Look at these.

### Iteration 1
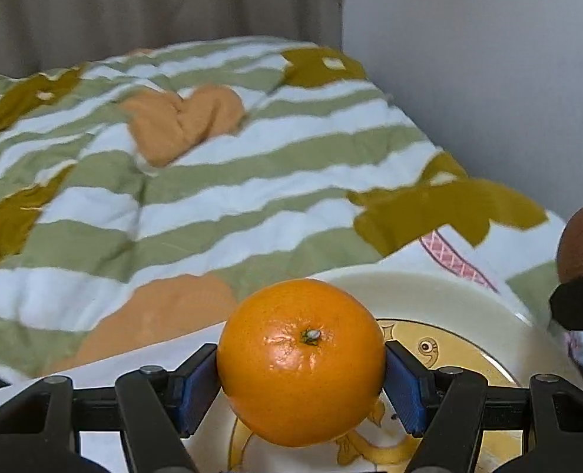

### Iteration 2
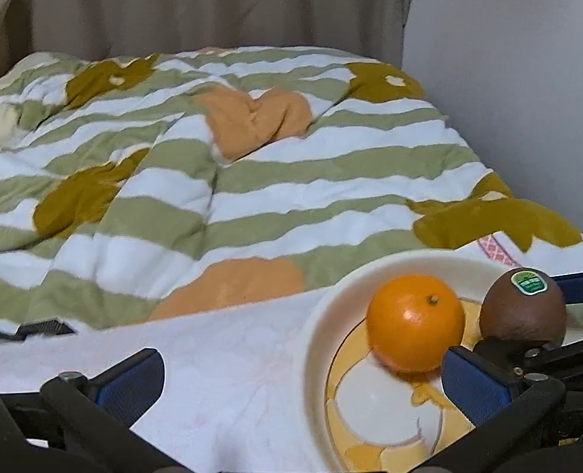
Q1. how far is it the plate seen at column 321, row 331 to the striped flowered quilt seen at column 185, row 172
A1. 0.458 m

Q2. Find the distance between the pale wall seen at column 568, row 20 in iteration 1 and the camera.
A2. 0.522 m

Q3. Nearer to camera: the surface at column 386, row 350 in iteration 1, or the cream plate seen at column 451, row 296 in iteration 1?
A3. the surface at column 386, row 350 in iteration 1

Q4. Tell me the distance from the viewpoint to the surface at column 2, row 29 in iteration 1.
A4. 0.901 m

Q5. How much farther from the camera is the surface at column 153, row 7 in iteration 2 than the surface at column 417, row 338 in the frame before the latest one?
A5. 0.856 m

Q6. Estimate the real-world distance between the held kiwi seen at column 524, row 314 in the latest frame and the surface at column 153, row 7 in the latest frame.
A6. 1.236 m

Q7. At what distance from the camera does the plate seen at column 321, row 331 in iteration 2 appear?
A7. 0.239 m

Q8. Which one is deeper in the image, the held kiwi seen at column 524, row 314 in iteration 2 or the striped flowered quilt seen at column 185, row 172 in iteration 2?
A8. the striped flowered quilt

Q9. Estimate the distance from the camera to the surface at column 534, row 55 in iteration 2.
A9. 0.729 m

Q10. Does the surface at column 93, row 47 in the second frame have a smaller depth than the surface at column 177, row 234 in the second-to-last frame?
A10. no

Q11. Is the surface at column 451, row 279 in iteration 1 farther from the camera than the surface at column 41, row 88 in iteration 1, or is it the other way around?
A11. the surface at column 41, row 88 in iteration 1

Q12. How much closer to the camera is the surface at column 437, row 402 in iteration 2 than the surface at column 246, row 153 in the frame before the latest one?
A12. 0.457 m

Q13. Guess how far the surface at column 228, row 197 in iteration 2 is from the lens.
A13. 0.673 m

